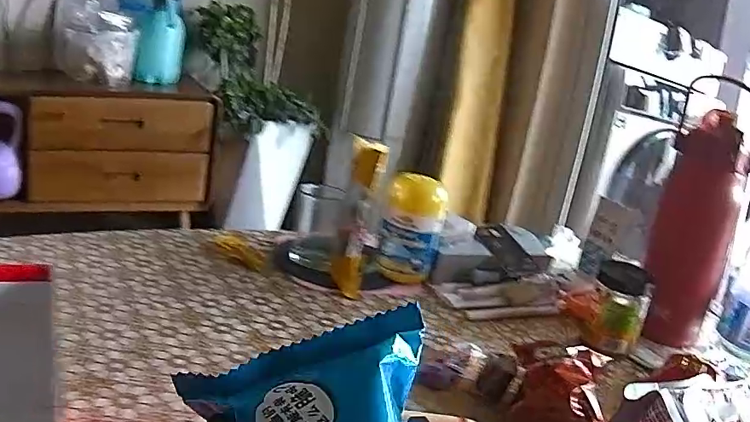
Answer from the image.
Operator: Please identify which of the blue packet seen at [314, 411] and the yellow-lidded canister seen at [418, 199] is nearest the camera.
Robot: The blue packet sits closer.
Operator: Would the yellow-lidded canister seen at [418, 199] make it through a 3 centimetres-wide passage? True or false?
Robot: False
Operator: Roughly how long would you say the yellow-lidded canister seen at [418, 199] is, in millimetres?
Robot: 112 millimetres or so.
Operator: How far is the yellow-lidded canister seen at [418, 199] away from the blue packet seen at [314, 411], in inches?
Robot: ~20.5 inches
